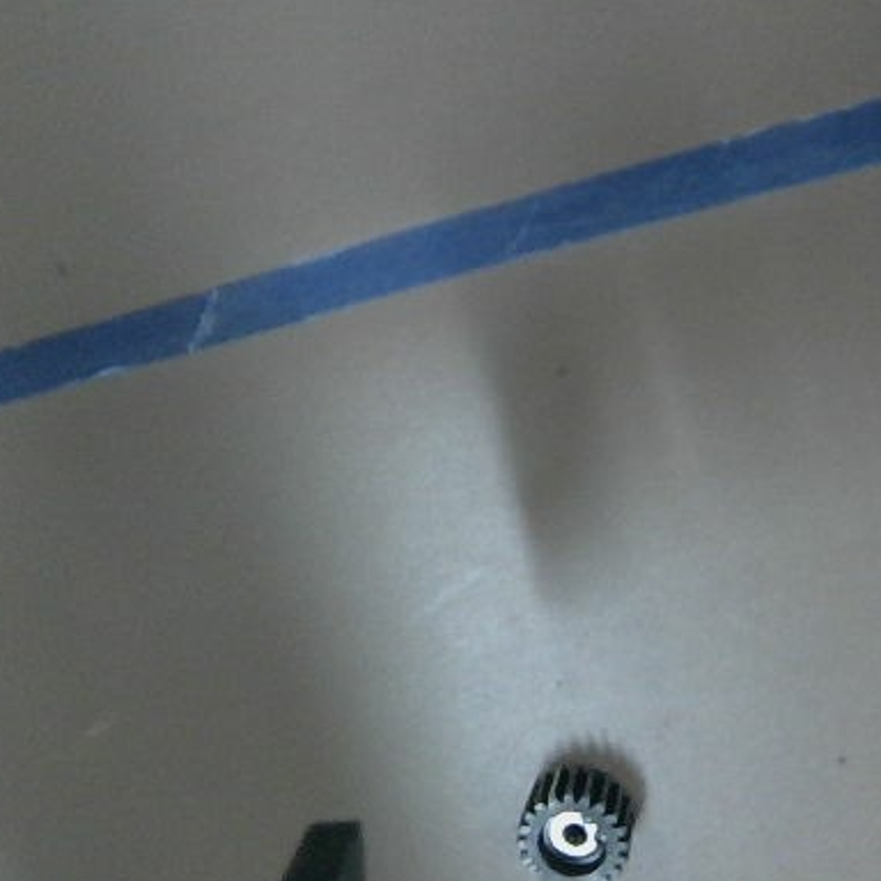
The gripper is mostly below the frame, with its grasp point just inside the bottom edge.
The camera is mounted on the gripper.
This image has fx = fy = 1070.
fingertip plane to the small black toothed bearing gear ... 4.4 centimeters
sideways offset of the small black toothed bearing gear from fingertips ... left by 0.8 centimeters
